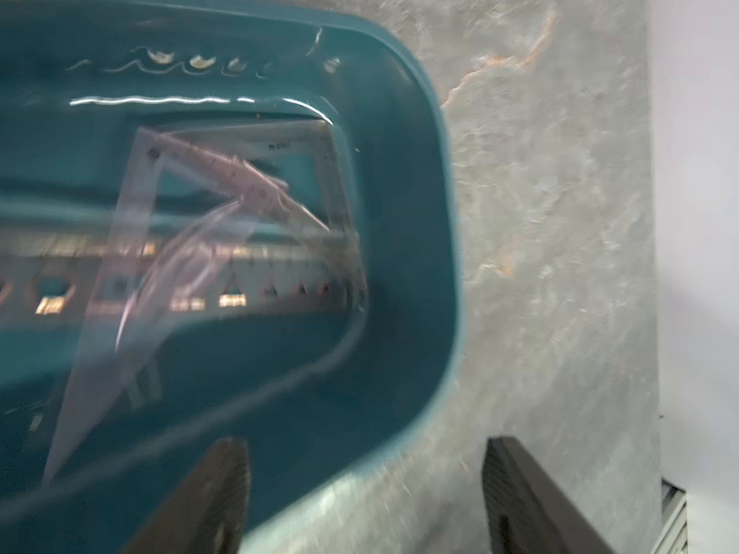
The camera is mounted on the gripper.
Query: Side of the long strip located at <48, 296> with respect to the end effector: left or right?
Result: That's left.
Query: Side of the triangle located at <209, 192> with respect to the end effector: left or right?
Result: That's left.
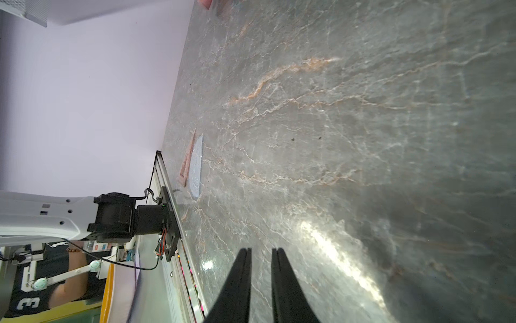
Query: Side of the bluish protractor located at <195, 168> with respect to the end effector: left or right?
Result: That's left.
